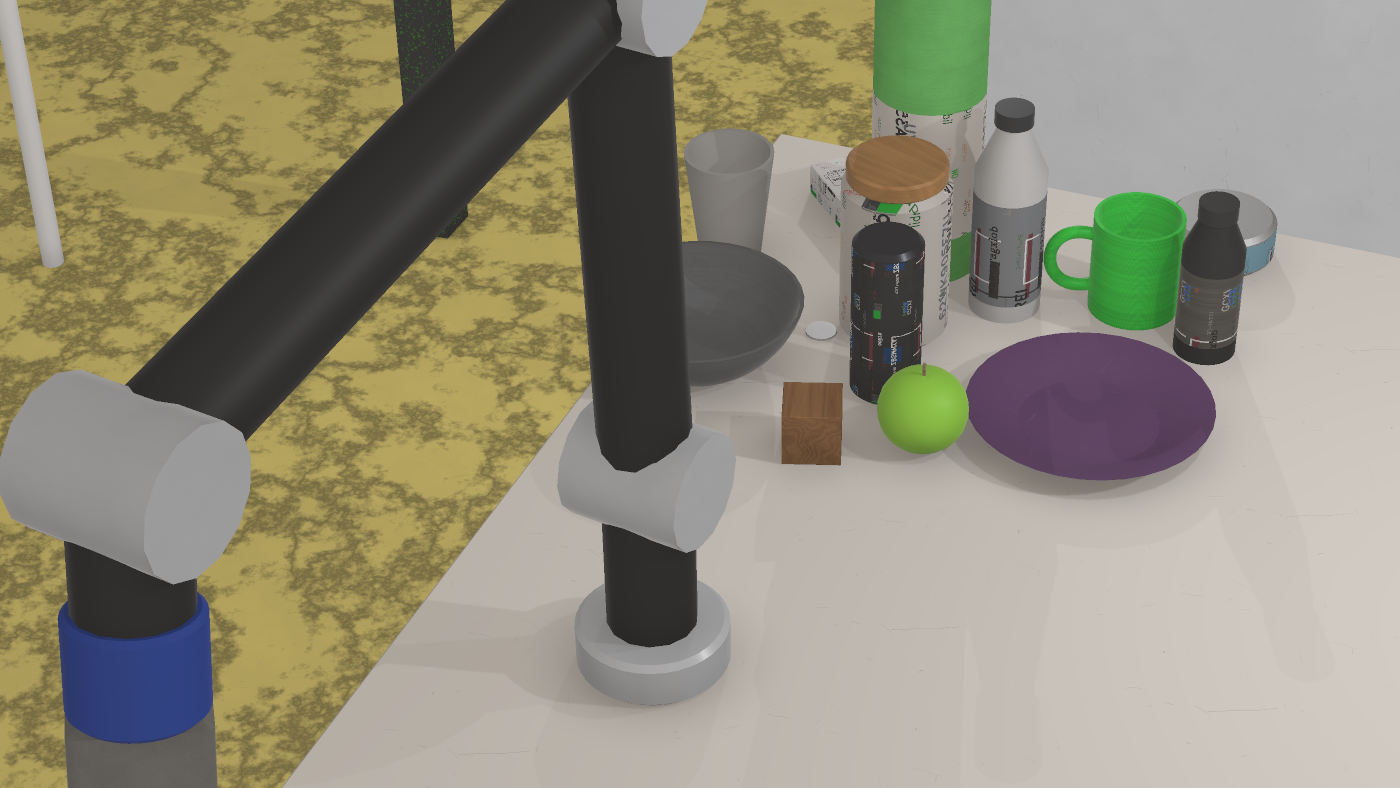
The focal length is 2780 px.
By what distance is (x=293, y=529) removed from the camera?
323.1 centimetres

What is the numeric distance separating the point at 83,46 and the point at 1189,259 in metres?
2.498

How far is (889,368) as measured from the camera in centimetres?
205.2

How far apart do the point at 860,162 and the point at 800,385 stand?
0.179 meters

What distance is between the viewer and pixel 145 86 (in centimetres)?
406.8

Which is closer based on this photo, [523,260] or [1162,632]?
[1162,632]

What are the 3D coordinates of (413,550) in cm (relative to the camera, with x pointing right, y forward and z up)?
(-32.9, 319.6, -18.0)

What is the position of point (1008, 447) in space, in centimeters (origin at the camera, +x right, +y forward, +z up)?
(22.2, 200.7, -3.9)

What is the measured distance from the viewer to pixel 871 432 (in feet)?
6.729

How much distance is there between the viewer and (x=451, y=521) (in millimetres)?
3238

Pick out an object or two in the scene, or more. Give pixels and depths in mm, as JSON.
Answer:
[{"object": "block", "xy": [811, 423], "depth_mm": 1998}, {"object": "coin", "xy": [821, 330], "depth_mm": 2154}]

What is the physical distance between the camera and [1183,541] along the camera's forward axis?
194.3 cm

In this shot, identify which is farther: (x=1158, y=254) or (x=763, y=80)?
(x=763, y=80)

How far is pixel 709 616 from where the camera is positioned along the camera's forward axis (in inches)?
72.22

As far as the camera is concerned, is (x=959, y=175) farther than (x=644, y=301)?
Yes

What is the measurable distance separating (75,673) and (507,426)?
2.077 metres

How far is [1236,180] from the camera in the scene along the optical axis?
2.651 metres

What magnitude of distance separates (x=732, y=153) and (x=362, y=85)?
191.5 centimetres
